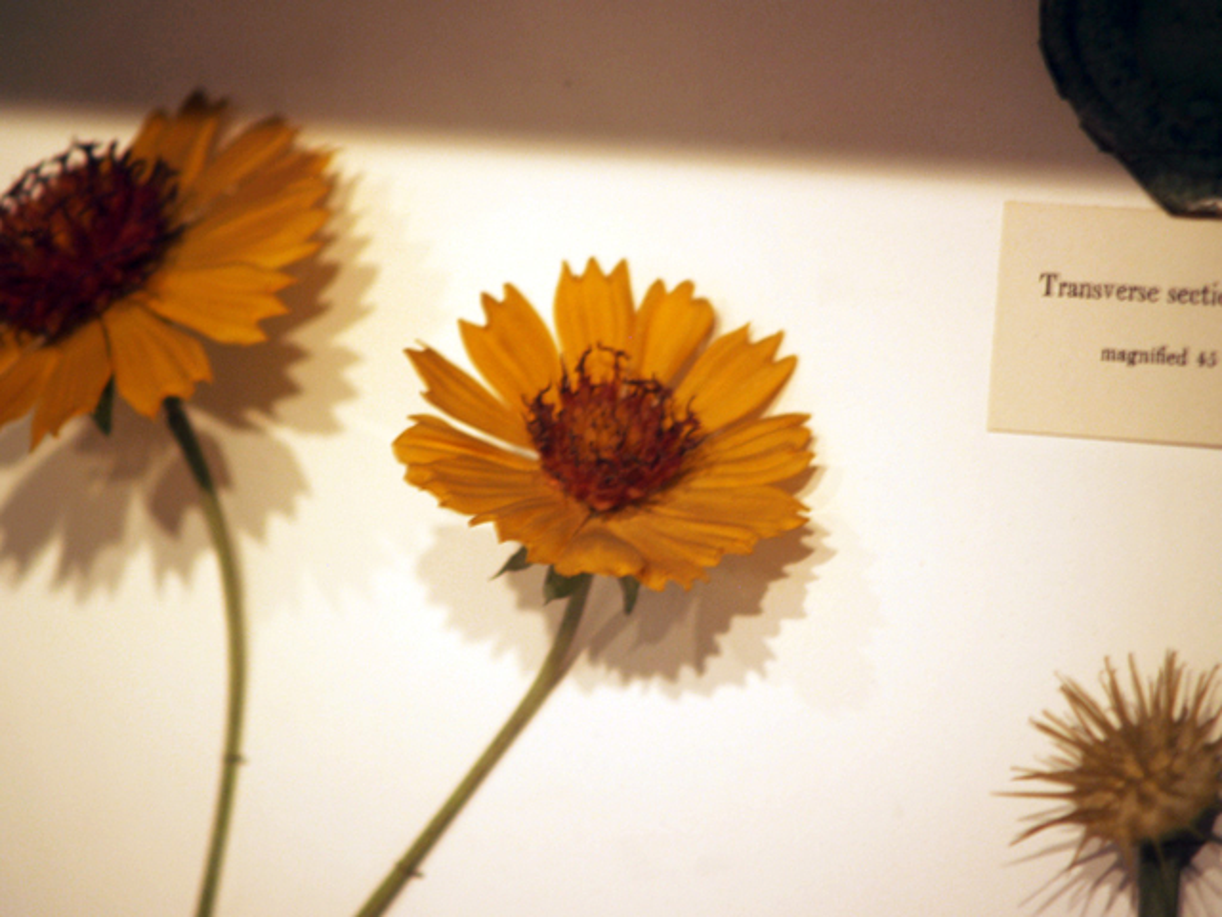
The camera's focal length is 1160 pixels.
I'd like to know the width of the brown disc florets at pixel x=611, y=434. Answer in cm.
2.6
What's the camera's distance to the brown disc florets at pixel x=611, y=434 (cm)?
18.0
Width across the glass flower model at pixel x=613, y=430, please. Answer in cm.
6.1
